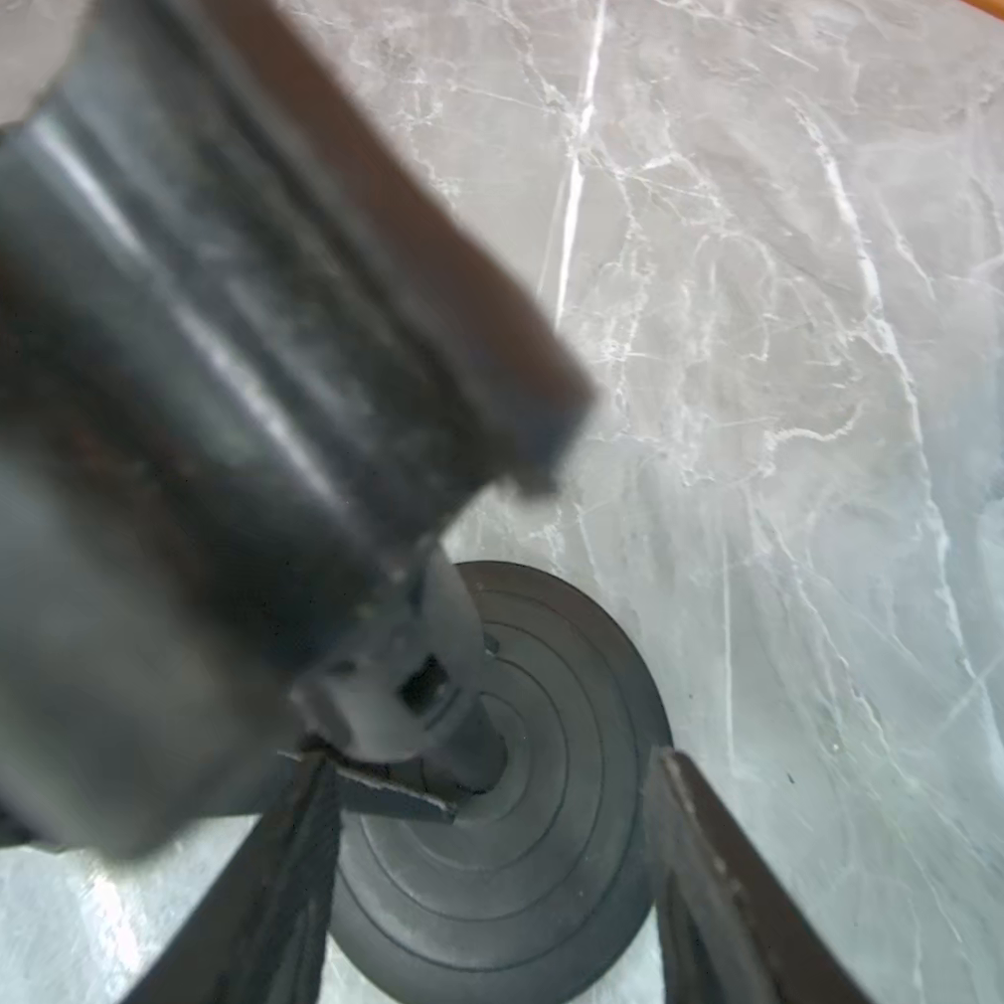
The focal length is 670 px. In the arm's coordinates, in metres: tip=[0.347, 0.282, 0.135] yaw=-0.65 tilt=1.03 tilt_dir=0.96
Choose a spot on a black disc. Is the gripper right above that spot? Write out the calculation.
Black disc: at (486, 912)
Spot straight below the gripper: (525, 823)
Offset right in the image ≈ -0.011 m
Offset up in the image ≈ -0.018 m
Image right, in the arm's axes = (cos(yaw), sin(yaw)) = (cos(-0.65), sin(-0.65)) = (0.796, -0.605)
Image up, in the arm's axes = (-sin(yaw), cos(yaw)) = (0.605, 0.796)
Move = offset right * image right + offset up * image up = -0.011 * (0.796, -0.605) + (-0.018) * (0.605, 0.796) = (-0.020, -0.008) m
Goal = tip + move = (0.347, 0.282) + (-0.020, -0.008) = (0.327, 0.274) m
Length of the move = sqrt((-0.020)^2 + (-0.008)^2) = 0.022 m
Lined up (within 0.02 m)? 0.022 >= 0.02, so no
